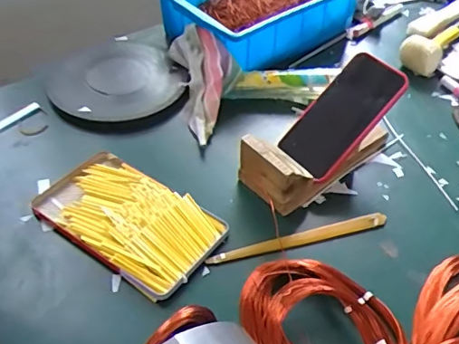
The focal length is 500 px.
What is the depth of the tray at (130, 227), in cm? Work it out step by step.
Edge pixels: (62, 177), (192, 273)
Actual size ≈ 17.9 cm
Apparent size = √((192 − 62)² + (273 − 177)²) = 162 px
Distance from the camera = focal length × actual size ÷ apparent size = 500 × 17.9 ÷ 162 = 55.2 cm
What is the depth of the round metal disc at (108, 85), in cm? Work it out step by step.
Edge pixels: (55, 110), (176, 63)
Actual size ≈ 18.0 cm
Apparent size = √((176 − 55)² + (110 − 63)²) = 130 px
Distance from the camera = focal length × actual size ÷ apparent size = 500 × 18.0 ÷ 130 = 69.2 cm
